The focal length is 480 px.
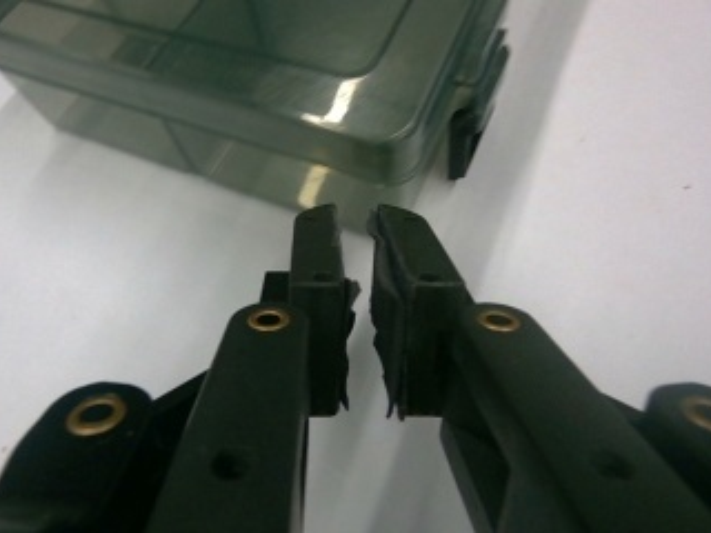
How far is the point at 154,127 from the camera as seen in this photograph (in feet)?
0.402

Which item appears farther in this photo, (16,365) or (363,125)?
(16,365)

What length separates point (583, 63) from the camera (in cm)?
15.4

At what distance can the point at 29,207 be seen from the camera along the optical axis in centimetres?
14.3

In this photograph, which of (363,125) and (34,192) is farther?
(34,192)

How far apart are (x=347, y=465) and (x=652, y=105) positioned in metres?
0.132

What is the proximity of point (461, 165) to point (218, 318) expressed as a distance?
2.98 inches

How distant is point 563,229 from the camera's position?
13.0cm

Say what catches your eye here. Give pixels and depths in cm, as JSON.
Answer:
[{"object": "box wall", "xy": [218, 67], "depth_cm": 10.0}]

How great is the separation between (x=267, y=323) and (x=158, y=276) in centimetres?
7.0

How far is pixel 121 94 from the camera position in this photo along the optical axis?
0.109 meters

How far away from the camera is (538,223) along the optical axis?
0.131m

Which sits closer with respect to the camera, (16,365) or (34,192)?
(16,365)

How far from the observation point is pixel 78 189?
0.476 feet

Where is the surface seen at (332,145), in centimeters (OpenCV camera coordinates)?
(-0.5, -2.4, 9.4)

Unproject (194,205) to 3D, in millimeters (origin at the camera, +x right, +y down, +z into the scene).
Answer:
(-48, -18, 140)

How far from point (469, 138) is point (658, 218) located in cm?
5.3

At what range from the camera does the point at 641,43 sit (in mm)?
156
